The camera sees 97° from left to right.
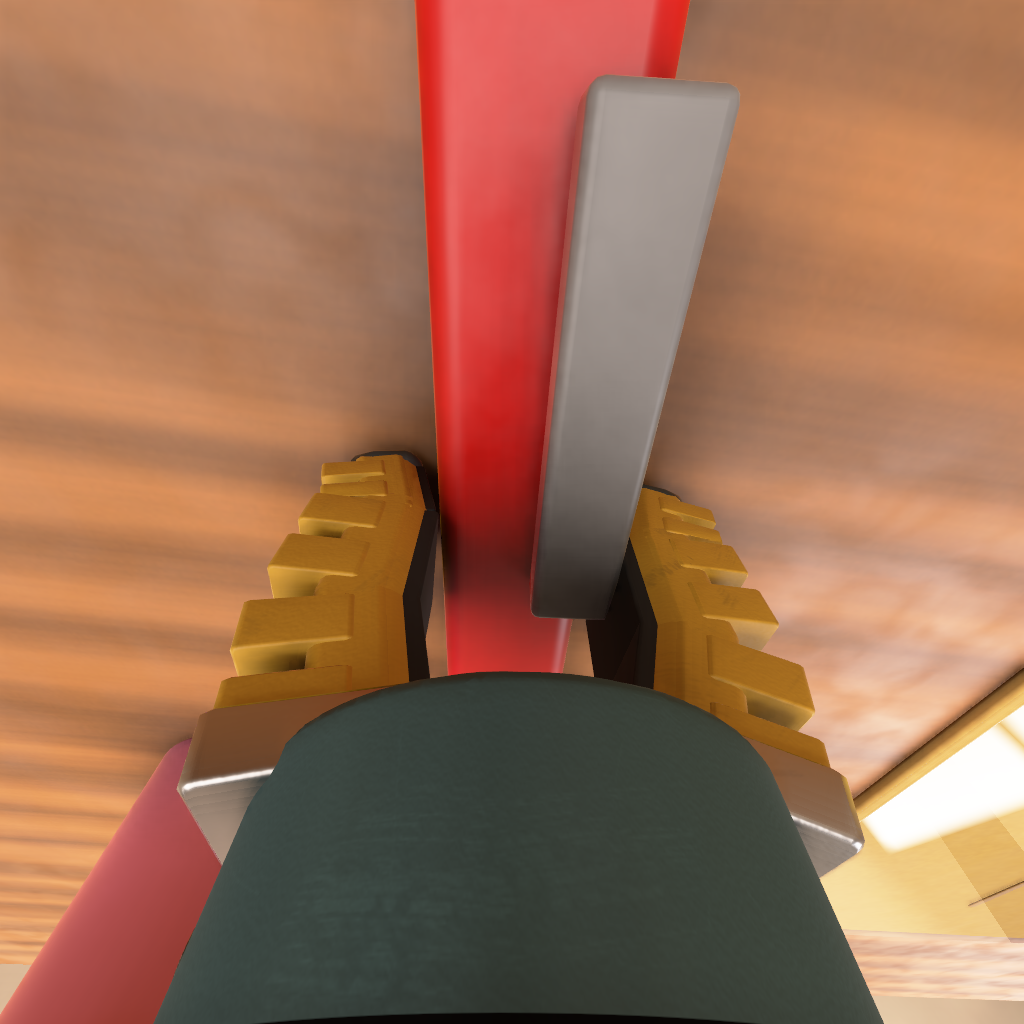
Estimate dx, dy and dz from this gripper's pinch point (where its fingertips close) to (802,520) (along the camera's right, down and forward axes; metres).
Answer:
(0.083, -0.005, 0.012)

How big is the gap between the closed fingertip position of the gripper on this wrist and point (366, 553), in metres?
0.046

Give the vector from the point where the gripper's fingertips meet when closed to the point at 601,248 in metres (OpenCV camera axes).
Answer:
(0.011, -0.042, -0.058)

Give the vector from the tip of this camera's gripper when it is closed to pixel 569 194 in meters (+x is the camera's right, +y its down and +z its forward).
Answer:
(0.007, -0.052, -0.054)

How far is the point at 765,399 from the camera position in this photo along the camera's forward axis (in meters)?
0.110

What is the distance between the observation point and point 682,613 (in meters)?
0.081

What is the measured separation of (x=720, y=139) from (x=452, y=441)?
0.196 feet

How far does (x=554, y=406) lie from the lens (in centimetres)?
7.4

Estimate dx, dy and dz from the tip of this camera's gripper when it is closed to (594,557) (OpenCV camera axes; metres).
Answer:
(0.016, 0.002, -0.027)

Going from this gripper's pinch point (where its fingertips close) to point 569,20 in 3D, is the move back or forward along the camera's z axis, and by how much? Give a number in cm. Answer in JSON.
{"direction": "back", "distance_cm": 6.2}

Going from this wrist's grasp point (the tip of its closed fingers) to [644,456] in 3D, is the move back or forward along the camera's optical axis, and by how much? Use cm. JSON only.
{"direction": "back", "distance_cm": 4.0}

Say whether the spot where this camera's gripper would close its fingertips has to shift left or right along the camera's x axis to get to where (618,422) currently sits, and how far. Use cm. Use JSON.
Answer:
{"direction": "right", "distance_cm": 1.7}

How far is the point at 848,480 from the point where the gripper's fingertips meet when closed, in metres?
0.092

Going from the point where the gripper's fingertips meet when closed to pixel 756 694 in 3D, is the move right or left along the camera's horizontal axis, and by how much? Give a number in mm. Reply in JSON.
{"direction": "right", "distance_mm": 36}

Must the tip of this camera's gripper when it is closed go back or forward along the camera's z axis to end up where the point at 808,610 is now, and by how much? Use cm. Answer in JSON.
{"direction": "forward", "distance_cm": 3.4}

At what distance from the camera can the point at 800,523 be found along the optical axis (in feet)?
0.430

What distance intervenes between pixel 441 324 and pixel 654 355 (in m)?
0.036

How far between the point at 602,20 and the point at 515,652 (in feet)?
0.404

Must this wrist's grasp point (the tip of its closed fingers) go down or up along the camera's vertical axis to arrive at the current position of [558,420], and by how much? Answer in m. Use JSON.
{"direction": "up", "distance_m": 0.022}

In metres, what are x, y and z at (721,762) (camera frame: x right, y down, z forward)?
(0.020, 0.024, 0.044)
